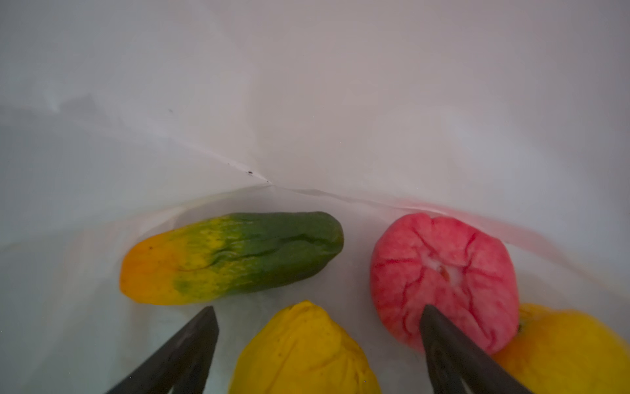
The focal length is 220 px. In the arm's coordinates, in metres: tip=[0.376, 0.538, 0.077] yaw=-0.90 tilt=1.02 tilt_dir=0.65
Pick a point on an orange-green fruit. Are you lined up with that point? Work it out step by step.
Orange-green fruit: at (565, 353)
Going straight down, the gripper lands at: (313, 327)
Error right in the image ≈ 0.098 m
Error up in the image ≈ -0.011 m
Image right, in the arm's axes = (cos(yaw), sin(yaw)) = (cos(-0.90), sin(-0.90)) = (0.622, -0.783)
Image up, in the arm's axes = (-sin(yaw), cos(yaw)) = (0.783, 0.622)
Move = error right × image right + error up × image up = 0.098 × (0.622, -0.783) + (-0.011) × (0.783, 0.622) = (0.052, -0.084) m
Target = tip + move = (0.376, 0.538) + (0.052, -0.084) = (0.428, 0.454) m
Length of the move = √(0.052² + (-0.084)²) = 0.099 m
Lined up (within 0.02 m)? 0.099 ≥ 0.02, so no
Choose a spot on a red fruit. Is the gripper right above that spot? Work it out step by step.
Red fruit: at (443, 264)
Going straight down, the gripper lands at: (313, 327)
Error right in the image ≈ 0.063 m
Error up in the image ≈ 0.023 m
Image right, in the arm's axes = (cos(yaw), sin(yaw)) = (cos(-0.90), sin(-0.90)) = (0.622, -0.783)
Image up, in the arm's axes = (-sin(yaw), cos(yaw)) = (0.783, 0.622)
Move = error right × image right + error up × image up = 0.063 × (0.622, -0.783) + 0.023 × (0.783, 0.622) = (0.057, -0.035) m
Target = tip + move = (0.376, 0.538) + (0.057, -0.035) = (0.433, 0.503) m
Length of the move = √(0.057² + (-0.035)²) = 0.067 m
Lined up (within 0.02 m)? 0.067 ≥ 0.02, so no
